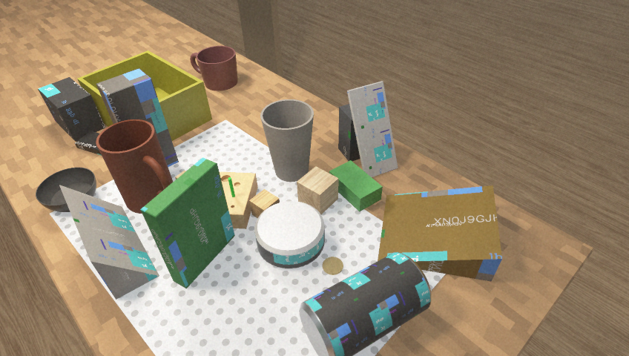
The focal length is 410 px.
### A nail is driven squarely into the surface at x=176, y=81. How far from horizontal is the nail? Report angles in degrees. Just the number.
0

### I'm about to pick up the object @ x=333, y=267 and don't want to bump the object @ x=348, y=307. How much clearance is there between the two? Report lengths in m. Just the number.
0.039

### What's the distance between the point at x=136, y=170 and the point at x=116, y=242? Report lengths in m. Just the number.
0.090

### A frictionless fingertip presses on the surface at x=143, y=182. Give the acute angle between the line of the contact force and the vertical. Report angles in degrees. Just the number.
90

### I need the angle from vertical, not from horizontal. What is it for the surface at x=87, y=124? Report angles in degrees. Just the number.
0

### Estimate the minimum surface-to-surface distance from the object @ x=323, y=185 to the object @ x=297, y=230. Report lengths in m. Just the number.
0.015

